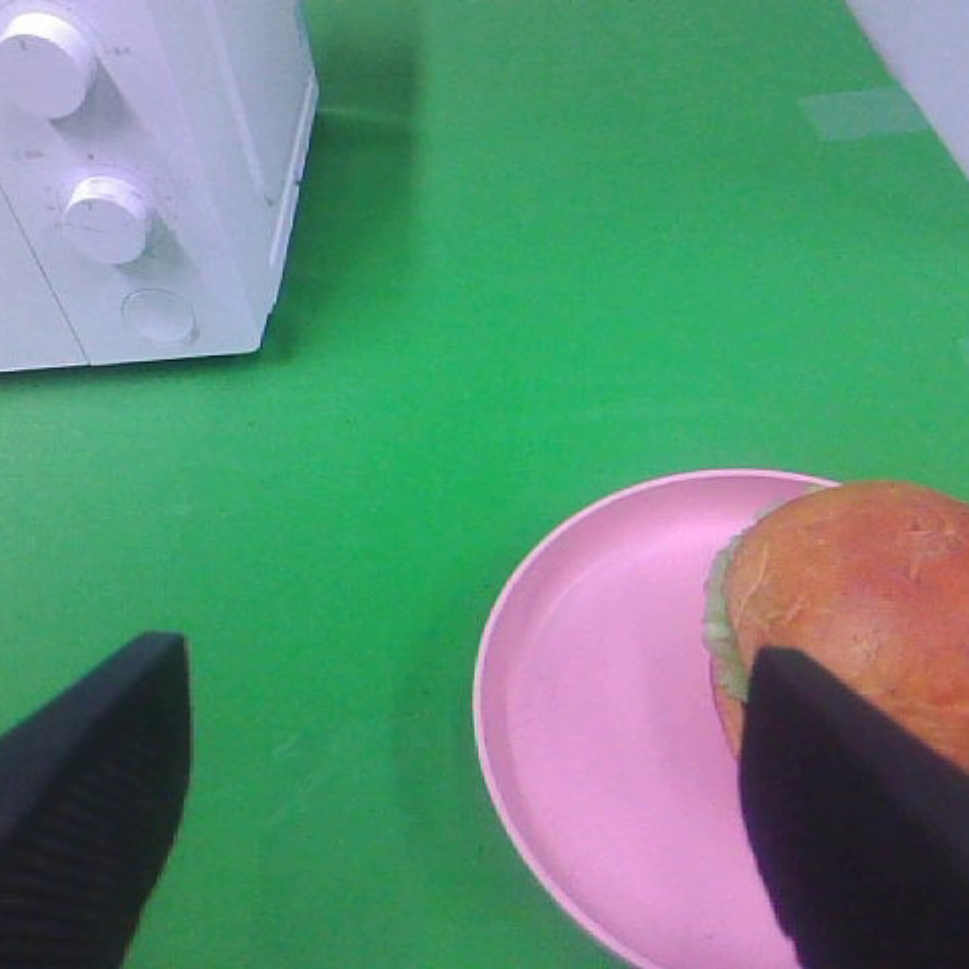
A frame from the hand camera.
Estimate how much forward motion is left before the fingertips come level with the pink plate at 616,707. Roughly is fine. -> Approx. 0.22 meters.
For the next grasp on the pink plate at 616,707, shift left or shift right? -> right
